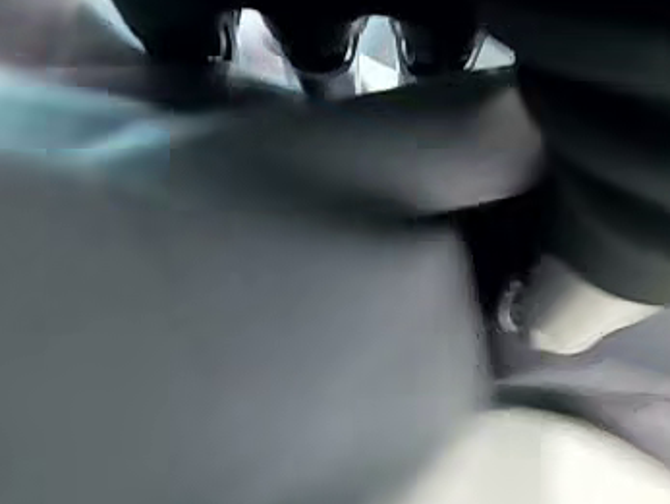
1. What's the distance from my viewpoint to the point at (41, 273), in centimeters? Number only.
9.3
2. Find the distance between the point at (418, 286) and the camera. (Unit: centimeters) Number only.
11.5
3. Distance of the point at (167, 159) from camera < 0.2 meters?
yes
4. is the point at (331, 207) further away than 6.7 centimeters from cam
yes
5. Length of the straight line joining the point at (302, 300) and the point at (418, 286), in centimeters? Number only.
2.3
